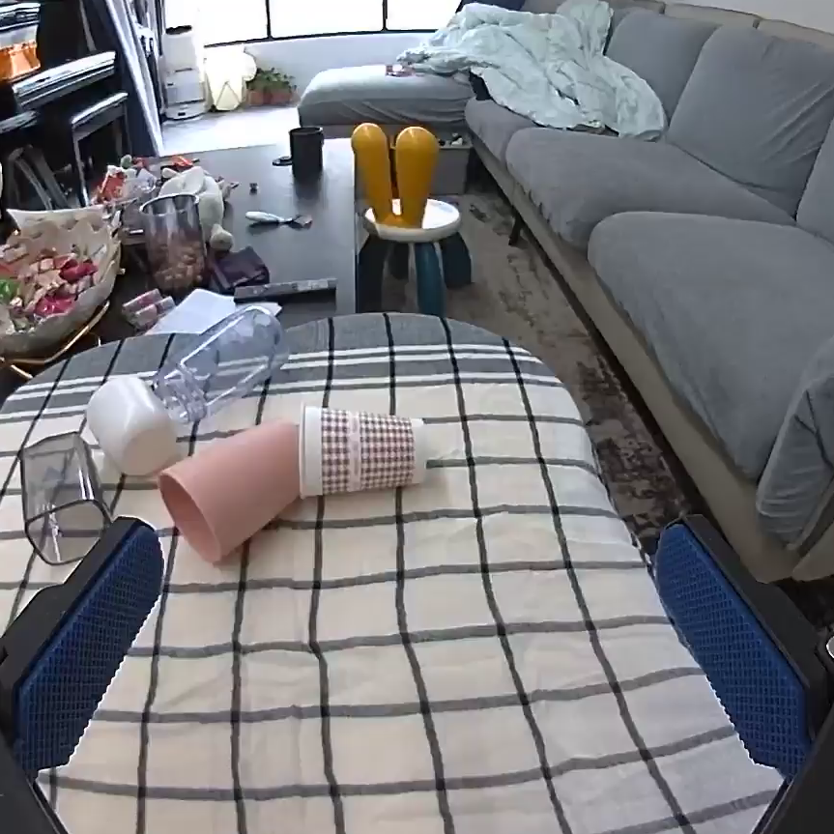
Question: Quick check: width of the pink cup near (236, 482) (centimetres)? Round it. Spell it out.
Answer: seven centimetres

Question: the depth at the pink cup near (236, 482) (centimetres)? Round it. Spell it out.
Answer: thirty-eight centimetres

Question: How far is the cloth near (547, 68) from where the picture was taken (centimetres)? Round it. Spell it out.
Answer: two hundred eight centimetres

